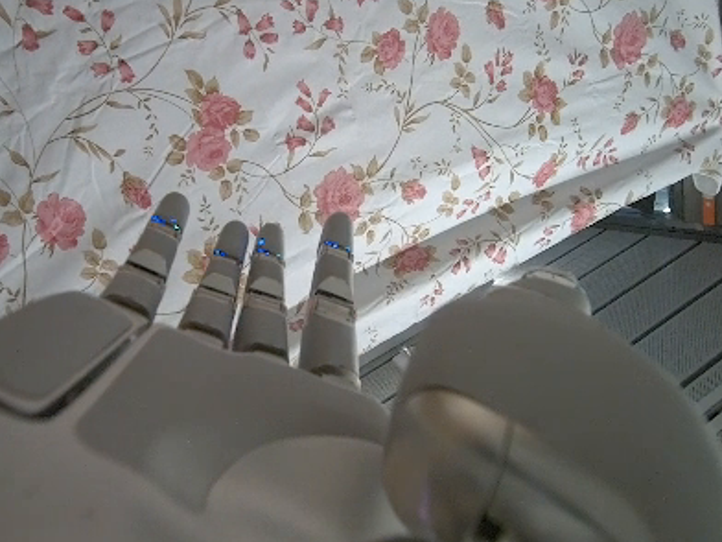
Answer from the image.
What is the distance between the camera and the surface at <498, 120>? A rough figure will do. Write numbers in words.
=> seven hundred twenty-two millimetres
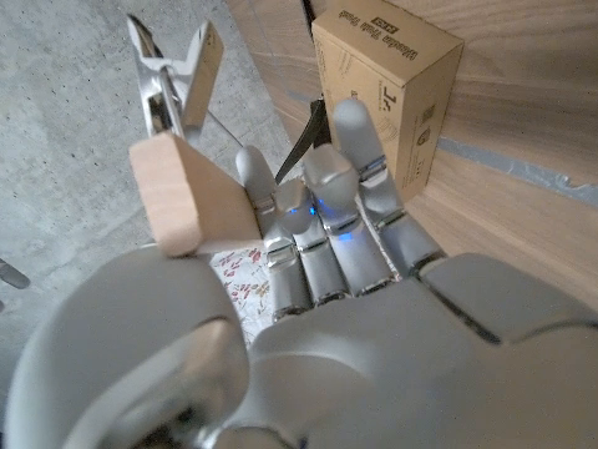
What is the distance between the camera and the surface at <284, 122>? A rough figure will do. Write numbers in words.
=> nine hundred seventy-two millimetres
